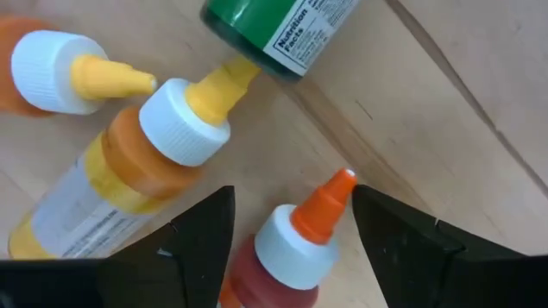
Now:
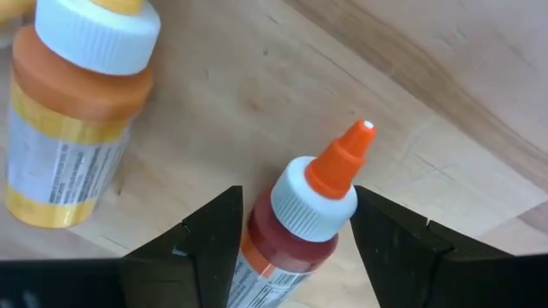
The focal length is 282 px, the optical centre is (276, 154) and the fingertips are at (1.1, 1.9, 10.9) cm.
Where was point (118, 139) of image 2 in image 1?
[152, 214]
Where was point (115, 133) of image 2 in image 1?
[152, 208]
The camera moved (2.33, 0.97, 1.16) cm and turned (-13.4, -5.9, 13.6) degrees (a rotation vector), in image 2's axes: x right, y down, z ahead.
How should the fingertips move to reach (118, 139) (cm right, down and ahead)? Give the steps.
Same point in image 1: (152, 214)
Lens distortion: small
With the camera's turn undone = (152, 214) rotated by (13.4, 5.9, -13.6) degrees = (197, 169)
Disparity in x = 197 - 118 = 79 px
Pixels from centre = 197 - 276 = -79 px
Depth = (focal length × move right - pixels from centre × move ahead) / disparity = (282 × 2.33 - (-79) × 1.16) / 79 = (657.06 - (-91.64)) / 79 = 748.7 / 79 = 9.5 cm
Right of the camera = (x - centre x) × depth / focal length = (118 - 276) × 9.5 / 282 = -5.3 cm
Down from the camera = (y - centre y) × depth / focal length = (139 - 154) × 9.5 / 282 = -0.5 cm
Offset = (right, down, depth) - fingertips = (-5.3, -0.5, 9.5) - (1.1, 1.9, 10.9) = (-6.4, -2.4, -1.4) cm
Would closing now pinch that exact spot? no
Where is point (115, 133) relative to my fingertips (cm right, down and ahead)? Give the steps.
Same point in image 1: (152, 208)
Lens distortion: small
With the camera's turn undone = (152, 208) rotated by (13.4, 5.9, -13.6) degrees = (195, 164)
Disparity in x = 195 - 115 = 80 px
Pixels from centre = 195 - 276 = -81 px
Depth = (focal length × move right - pixels from centre × move ahead) / disparity = (282 × 2.33 - (-81) × 1.16) / 80 = (657.06 - (-93.96)) / 80 = 751.02 / 80 = 9.4 cm
Right of the camera = (x - centre x) × depth / focal length = (115 - 276) × 9.4 / 282 = -5.4 cm
Down from the camera = (y - centre y) × depth / focal length = (133 - 154) × 9.4 / 282 = -0.7 cm
Offset = (right, down, depth) - fingertips = (-5.4, -0.7, 9.4) - (1.1, 1.9, 10.9) = (-6.5, -2.6, -1.5) cm
Would closing now pinch that exact spot? no
